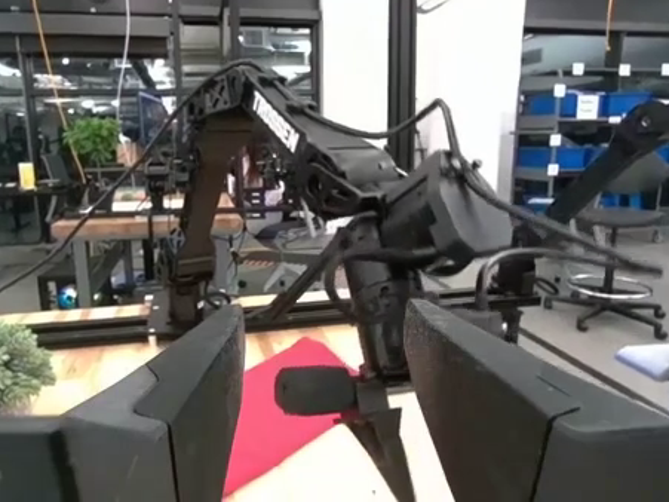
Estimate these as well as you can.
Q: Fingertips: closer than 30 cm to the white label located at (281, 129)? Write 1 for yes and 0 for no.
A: 0
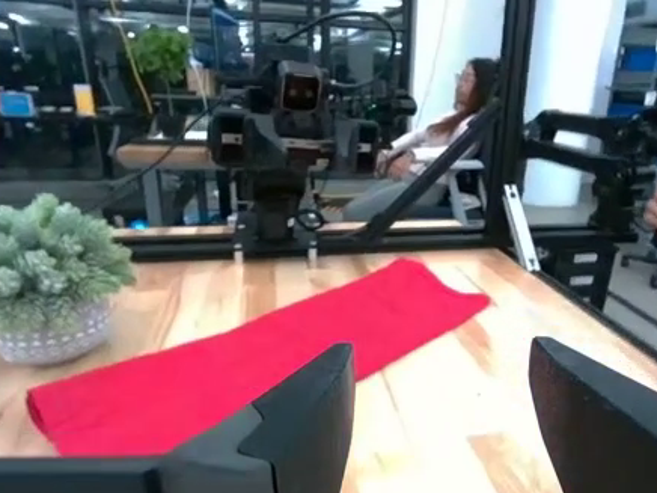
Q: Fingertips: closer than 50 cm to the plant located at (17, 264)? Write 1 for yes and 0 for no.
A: 1
